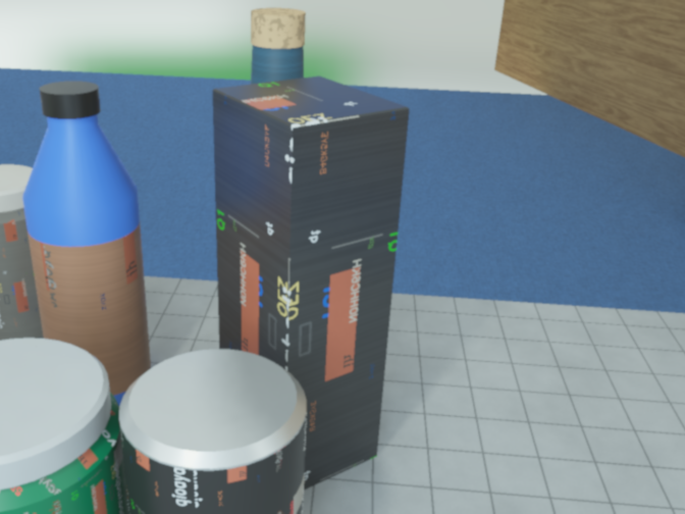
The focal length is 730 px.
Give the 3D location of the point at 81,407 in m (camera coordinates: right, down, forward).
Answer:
(-0.101, 0.058, 0.278)

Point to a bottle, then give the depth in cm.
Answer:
(87, 238), 38.7 cm

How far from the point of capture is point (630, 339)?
0.557 m

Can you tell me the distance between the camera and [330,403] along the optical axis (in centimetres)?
38.1

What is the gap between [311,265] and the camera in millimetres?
335

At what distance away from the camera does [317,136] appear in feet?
1.013

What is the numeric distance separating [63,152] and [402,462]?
0.253m

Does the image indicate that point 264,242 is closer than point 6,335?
Yes

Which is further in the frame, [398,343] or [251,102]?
[398,343]

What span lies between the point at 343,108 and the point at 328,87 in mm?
40

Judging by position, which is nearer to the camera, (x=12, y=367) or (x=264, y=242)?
(x=12, y=367)

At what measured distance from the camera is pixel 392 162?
341 mm

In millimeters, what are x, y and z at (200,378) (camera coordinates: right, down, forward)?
(-58, 50, 298)

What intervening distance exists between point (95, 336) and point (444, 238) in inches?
93.63

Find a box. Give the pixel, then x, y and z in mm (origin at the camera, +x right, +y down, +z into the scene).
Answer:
(311, 248), at (-14, -4, 331)

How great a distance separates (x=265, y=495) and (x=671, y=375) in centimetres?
35.2

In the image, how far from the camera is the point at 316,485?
400 mm

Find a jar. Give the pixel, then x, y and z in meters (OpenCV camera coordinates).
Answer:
(7,433), at (-0.122, 0.064, 0.262)

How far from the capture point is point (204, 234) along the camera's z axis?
2.657m

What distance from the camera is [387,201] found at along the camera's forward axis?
1.144 feet
